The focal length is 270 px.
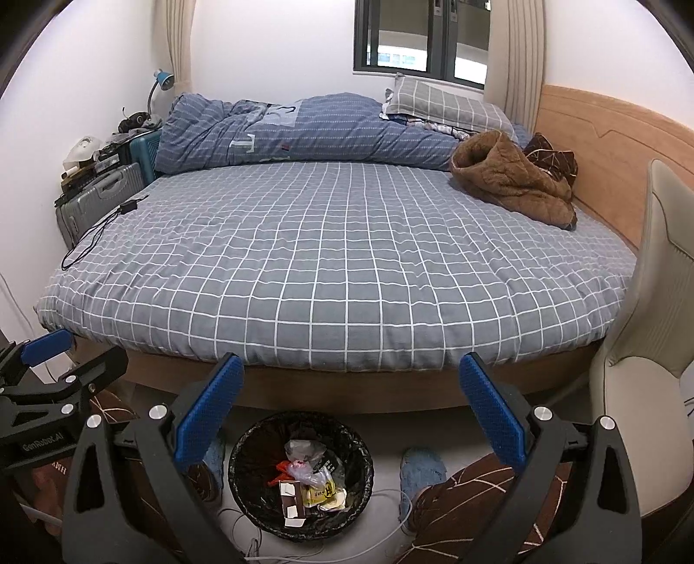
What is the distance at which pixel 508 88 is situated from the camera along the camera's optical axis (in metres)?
1.04

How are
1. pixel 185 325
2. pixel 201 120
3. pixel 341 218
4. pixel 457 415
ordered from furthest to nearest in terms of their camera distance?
pixel 201 120, pixel 457 415, pixel 341 218, pixel 185 325

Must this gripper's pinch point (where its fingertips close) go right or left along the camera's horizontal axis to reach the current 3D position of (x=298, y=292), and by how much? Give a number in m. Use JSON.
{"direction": "left", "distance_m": 0.084}

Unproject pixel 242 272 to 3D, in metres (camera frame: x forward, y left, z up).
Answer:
(0.437, 0.194, 0.019)

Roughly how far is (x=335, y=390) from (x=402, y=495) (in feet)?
1.37

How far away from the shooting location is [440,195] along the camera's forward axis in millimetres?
796

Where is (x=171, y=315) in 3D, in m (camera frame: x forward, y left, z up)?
(0.360, 0.295, -0.052)

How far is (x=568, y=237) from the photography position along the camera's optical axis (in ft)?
1.95

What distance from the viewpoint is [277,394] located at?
0.46 m

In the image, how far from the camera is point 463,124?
1.00 m

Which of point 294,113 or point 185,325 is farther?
point 294,113

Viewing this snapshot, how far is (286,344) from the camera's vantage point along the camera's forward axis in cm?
35.8

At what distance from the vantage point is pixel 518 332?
373 mm

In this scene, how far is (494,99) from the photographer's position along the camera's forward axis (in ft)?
3.65

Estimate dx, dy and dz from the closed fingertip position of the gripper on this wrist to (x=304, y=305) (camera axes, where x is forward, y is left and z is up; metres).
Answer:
(0.249, 0.071, 0.004)

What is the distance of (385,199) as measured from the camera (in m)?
0.74

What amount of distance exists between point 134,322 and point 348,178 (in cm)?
79.9

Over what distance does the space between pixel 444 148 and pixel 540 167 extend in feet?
1.40

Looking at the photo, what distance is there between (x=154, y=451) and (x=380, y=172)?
1.05 metres

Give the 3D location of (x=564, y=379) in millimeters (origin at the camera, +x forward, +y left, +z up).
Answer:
(513, -563, -257)

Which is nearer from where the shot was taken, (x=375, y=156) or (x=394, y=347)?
(x=394, y=347)

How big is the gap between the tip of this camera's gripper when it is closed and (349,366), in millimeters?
251

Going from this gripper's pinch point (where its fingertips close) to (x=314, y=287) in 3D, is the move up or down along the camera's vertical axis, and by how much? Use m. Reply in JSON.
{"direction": "up", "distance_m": 0.029}

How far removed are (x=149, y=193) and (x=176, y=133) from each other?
0.30 metres

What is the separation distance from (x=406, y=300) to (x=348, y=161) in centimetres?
90.2

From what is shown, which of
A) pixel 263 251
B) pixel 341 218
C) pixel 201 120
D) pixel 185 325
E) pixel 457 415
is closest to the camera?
pixel 185 325
